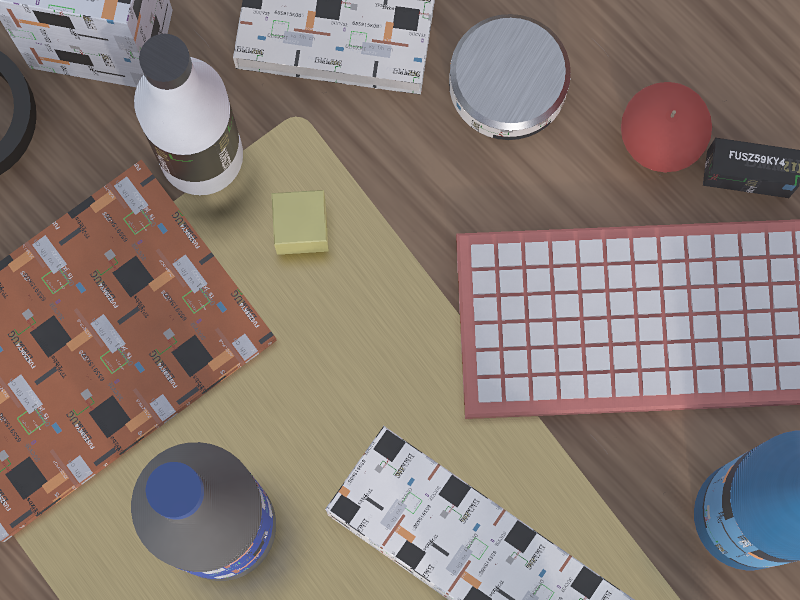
Prompt: Range to the bottle seen at [187, 117]?
Response: 4.1 ft

Prompt: What depth would a depth sensor at the camera report for the can seen at [509, 77]?
Response: 4.5 ft

Prompt: I want to know how far the block seen at [299, 222] is from the camera.
Response: 4.5 ft

